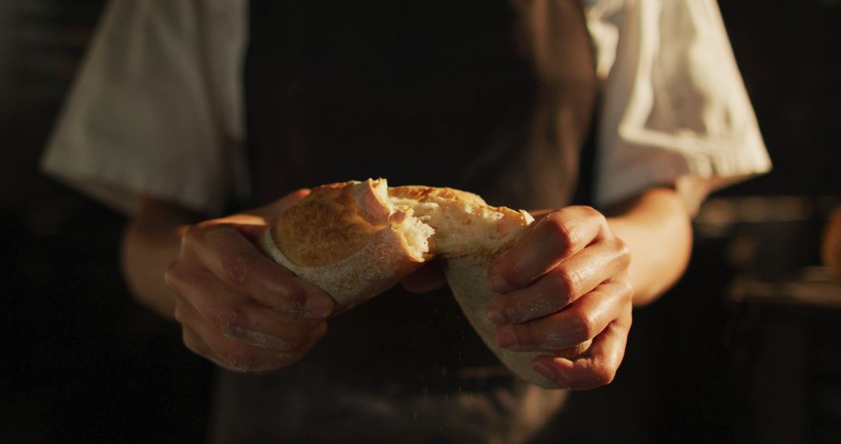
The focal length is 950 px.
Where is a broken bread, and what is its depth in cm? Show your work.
Location: (399, 244)
Edges: (281, 217), (584, 346)
Span in pixels = √((584 − 281)² + (346 − 217)²) = 329 px
Real span ≈ 17.5 cm
Depth = focal length × real span ÷ span in pixels = 950 × 17.5 ÷ 329 = 50.5 cm
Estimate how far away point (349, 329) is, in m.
0.686
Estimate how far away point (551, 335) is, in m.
0.490
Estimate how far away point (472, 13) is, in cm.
70.1
